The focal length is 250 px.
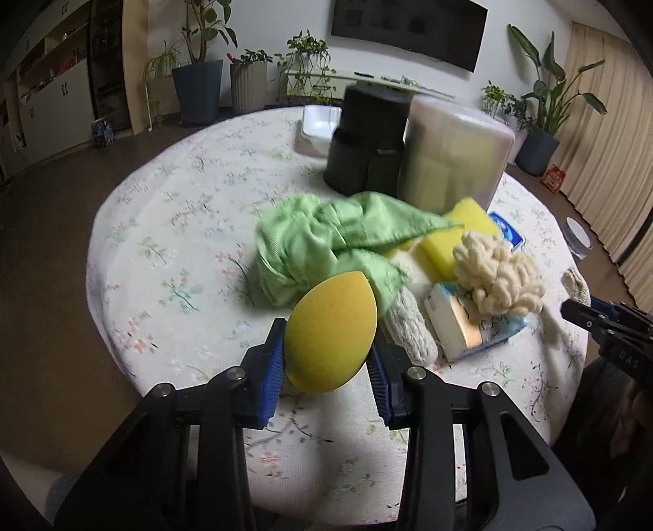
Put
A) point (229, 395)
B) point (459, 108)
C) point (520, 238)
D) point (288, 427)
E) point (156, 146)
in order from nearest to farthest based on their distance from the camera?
point (229, 395), point (288, 427), point (459, 108), point (520, 238), point (156, 146)

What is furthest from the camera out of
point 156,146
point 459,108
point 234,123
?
point 156,146

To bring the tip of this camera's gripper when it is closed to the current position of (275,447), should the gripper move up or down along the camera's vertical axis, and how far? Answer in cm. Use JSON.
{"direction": "down", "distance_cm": 6.3}

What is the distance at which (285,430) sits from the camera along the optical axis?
0.366 ft

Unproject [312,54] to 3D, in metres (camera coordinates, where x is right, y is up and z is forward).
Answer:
(-0.082, 1.477, 1.358)

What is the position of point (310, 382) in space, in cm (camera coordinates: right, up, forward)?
(-0.6, -5.0, 9.4)

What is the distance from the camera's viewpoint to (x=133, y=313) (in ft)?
0.464

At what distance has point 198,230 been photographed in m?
0.204

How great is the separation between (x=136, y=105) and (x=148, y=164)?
2.155 metres

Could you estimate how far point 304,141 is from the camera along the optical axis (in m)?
0.354

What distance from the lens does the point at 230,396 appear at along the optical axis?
0.063m

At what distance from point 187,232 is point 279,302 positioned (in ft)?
0.385

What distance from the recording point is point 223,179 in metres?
0.263

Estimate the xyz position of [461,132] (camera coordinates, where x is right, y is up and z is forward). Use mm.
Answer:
(122, 114, 178)

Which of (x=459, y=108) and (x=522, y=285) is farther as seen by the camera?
(x=459, y=108)

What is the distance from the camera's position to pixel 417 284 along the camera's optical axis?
19.1 centimetres

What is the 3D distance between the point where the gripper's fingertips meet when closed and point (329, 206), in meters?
0.072

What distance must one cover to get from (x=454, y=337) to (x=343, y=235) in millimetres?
96

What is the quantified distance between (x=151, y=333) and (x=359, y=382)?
0.457ft

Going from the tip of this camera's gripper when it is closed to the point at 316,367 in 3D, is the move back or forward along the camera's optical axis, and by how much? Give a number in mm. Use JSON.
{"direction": "back", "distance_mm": 39}

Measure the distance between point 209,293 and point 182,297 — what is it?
0.070 ft

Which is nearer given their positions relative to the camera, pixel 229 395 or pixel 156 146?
pixel 229 395

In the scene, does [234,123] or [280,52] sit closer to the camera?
[234,123]

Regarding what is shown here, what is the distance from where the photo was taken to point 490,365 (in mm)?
145

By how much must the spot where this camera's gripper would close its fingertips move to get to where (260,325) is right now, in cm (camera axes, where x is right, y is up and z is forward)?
(-4.1, -0.7, 2.4)

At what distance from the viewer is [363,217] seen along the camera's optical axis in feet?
0.500

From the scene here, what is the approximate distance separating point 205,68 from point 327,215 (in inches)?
75.18
